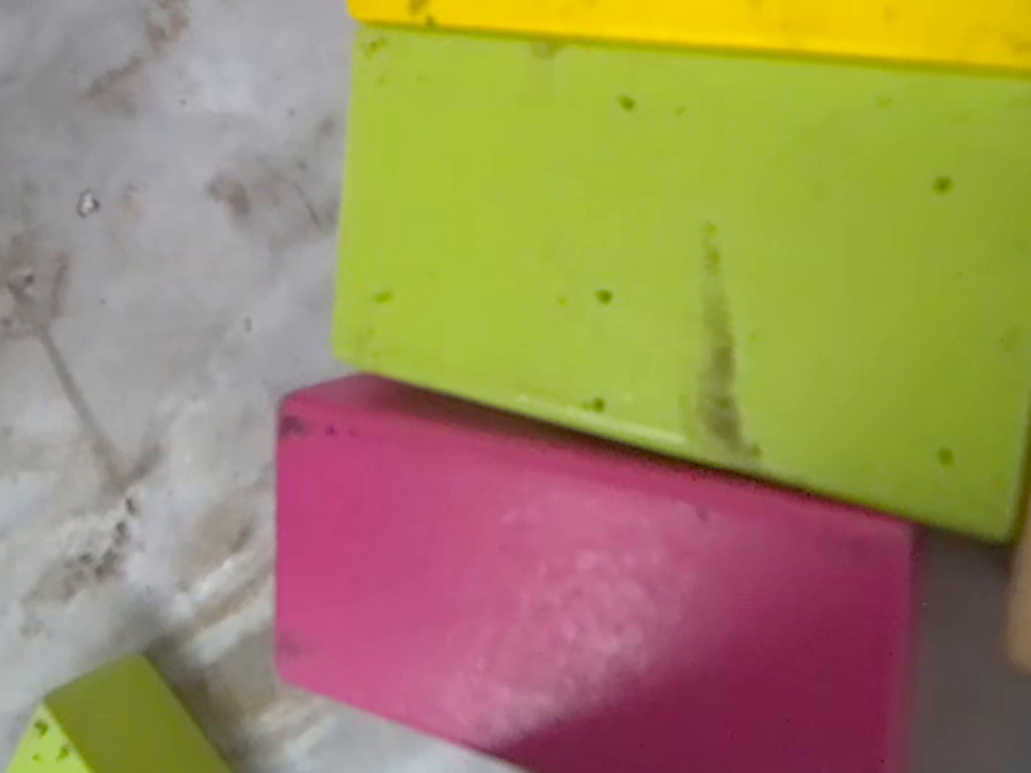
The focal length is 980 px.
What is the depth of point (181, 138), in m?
0.119
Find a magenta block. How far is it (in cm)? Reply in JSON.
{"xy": [628, 619], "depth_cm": 7.9}
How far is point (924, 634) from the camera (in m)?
0.084
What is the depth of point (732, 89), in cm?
7.3
